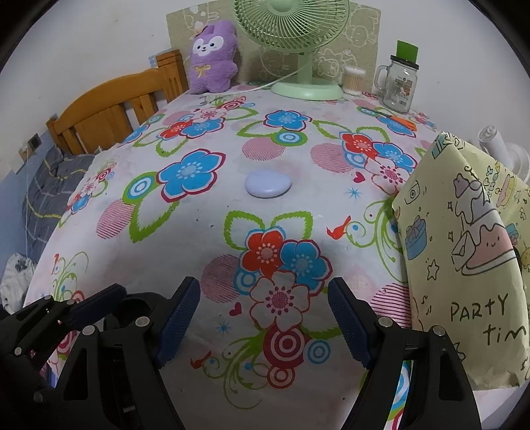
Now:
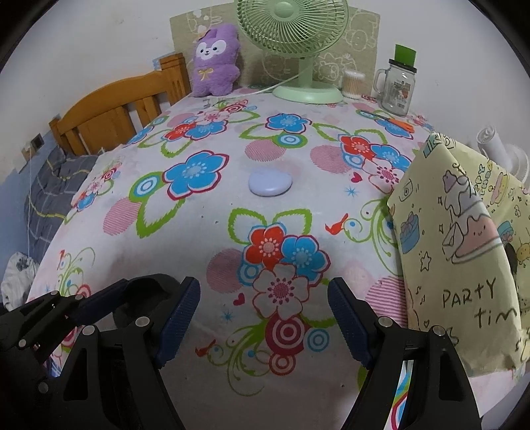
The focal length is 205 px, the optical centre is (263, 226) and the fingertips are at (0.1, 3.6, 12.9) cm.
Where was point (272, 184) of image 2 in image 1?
[270, 185]
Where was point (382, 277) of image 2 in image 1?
[385, 284]
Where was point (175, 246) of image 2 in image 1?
[169, 252]
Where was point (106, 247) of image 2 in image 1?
[100, 252]
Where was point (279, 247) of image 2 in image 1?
[278, 253]
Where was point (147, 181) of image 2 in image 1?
[141, 182]
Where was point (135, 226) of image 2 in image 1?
[129, 230]
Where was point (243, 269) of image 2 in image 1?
[240, 277]
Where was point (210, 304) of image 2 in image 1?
[206, 314]
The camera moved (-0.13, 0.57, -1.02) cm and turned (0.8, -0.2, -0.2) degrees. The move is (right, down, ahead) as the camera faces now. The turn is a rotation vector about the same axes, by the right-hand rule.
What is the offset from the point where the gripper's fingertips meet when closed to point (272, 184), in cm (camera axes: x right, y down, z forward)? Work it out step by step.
In image 1: (270, 185)
Lens distortion: small
Corrected for the turn = (270, 185) rotated by (-0.8, 0.2, 0.2) degrees = (271, 188)
Shift in y = 188 - 184 = 4 px, too small to triangulate
Depth ≈ 20.2 cm
Right of the camera = (x - centre x) * depth / focal length = (272 - 263) * 20.2 / 205 = 0.9 cm
Down from the camera = (y - centre y) * depth / focal length = (184 - 226) * 20.2 / 205 = -4.1 cm
From the fingertips = (right, down, depth) - fingertips = (0.9, -4.1, 20.2) - (0.1, 3.6, 12.9) = (0.8, -7.7, 7.3) cm
Would the fingertips close on that exact spot? no
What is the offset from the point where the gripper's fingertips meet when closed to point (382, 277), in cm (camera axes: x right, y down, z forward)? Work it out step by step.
In image 1: (385, 284)
Lens distortion: too large to triangulate
Depth ≈ 14.1 cm
Right of the camera ≈ 9.5 cm
Down from the camera ≈ 4.1 cm
From the fingertips = (right, down, depth) - fingertips = (9.5, 4.1, 14.1) - (0.1, 3.6, 12.9) = (9.4, 0.5, 1.2) cm
Would the fingertips close on that exact spot? no
